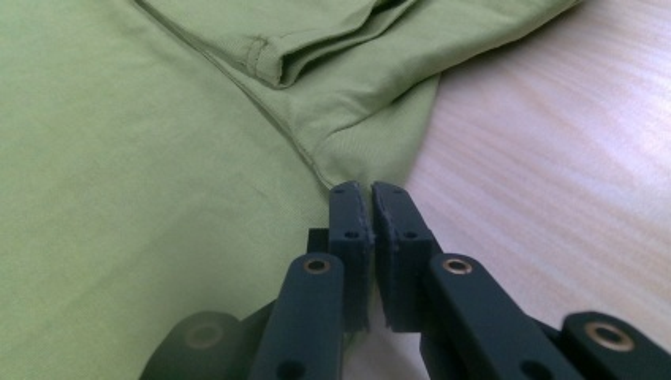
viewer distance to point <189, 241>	4.5 in
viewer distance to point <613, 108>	5.4 in
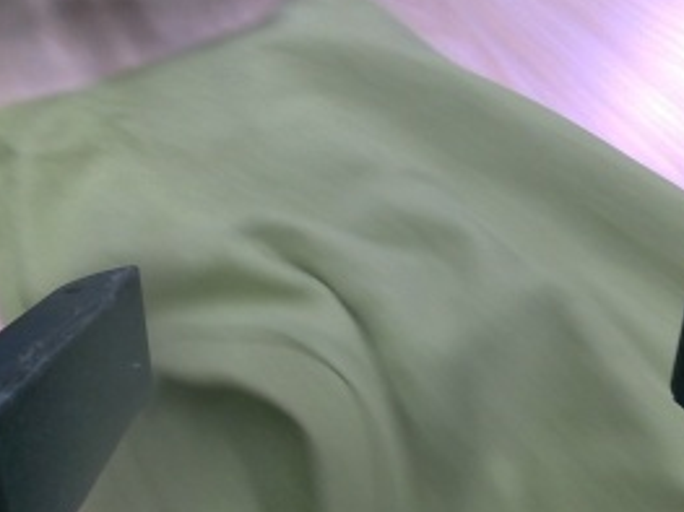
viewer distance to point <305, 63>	10.8 in
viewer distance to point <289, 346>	7.3 in
